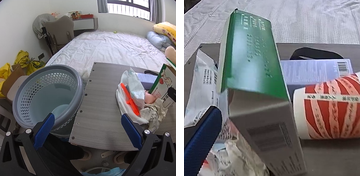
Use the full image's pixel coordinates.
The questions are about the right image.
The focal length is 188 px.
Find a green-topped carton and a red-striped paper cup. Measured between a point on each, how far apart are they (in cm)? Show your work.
Green-topped carton: pixel (260, 97), depth ≈ 8.3 cm
Red-striped paper cup: pixel (336, 106), depth ≈ 15.4 cm
Offset in the image plane ≈ 5.6 cm
Depth offset = 15.4 - 8.3 = 7.1 cm
Straight-line distance = sqrt(offset in the image plane^2 + depth offset^2) = sqrt(5.6^2 + 7.1^2) = 9.0 cm
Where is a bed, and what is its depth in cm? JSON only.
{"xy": [340, 6], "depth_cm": 63.7}
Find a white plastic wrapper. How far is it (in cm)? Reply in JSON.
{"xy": [202, 94], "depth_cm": 17.6}
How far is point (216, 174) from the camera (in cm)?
13.2
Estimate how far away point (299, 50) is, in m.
0.275
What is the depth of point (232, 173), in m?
0.133
